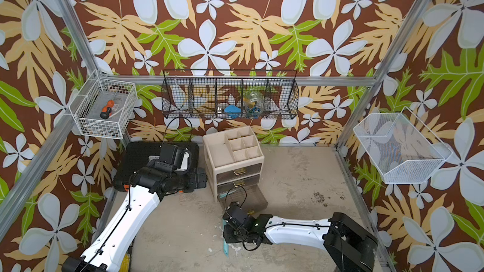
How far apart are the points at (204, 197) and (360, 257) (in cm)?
68.1
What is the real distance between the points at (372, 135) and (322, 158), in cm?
25.6
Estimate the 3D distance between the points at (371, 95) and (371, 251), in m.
0.807
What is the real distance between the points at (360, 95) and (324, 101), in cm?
15.9
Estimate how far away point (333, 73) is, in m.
0.949
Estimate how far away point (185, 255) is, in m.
0.868
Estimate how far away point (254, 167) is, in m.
0.876
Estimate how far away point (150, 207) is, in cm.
50.0
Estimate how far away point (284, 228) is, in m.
0.578
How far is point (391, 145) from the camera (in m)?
0.868
